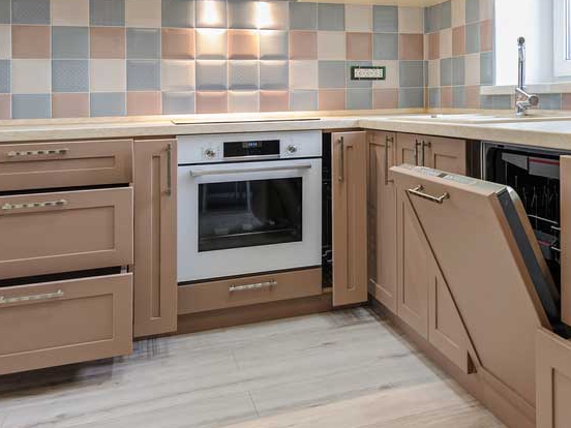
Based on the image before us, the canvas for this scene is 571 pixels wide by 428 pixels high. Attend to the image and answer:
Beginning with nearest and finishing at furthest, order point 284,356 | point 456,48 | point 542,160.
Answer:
point 542,160, point 284,356, point 456,48

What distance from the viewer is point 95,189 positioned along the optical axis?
2480 mm

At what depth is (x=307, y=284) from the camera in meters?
2.89

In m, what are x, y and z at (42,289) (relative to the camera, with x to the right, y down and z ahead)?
(-0.75, 0.22, 2.39)

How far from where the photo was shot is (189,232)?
107 inches

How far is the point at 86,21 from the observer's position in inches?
122

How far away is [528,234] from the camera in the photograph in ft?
4.34

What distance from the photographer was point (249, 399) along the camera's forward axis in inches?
87.3

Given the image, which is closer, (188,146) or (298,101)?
(188,146)

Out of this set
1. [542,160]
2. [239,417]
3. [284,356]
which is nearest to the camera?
[542,160]

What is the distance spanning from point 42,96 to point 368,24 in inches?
60.9

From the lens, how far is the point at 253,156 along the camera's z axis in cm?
275

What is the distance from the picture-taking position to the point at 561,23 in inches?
102

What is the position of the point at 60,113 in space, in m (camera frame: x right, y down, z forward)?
(-0.95, -0.46, 3.12)

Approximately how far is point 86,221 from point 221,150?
1.83ft

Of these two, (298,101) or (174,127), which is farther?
(298,101)

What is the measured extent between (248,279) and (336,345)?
47cm

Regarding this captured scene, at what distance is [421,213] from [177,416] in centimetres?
99

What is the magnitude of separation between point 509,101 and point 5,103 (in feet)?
7.04

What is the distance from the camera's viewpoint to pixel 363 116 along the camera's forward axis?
3.09m

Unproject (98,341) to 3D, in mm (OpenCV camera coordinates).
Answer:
(-585, 400, 2454)

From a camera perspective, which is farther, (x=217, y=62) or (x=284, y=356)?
(x=217, y=62)

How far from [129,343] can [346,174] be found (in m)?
1.02
